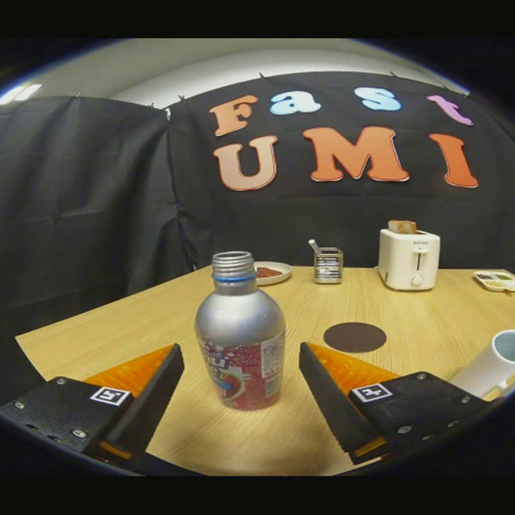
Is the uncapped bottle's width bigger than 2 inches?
Yes
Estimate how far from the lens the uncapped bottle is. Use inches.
Around 6.2 inches.
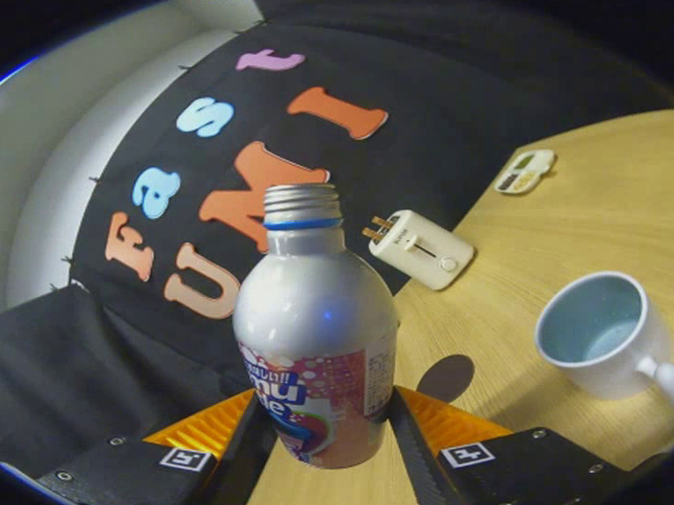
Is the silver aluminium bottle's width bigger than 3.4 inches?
No
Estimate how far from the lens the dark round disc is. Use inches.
Around 13.4 inches.
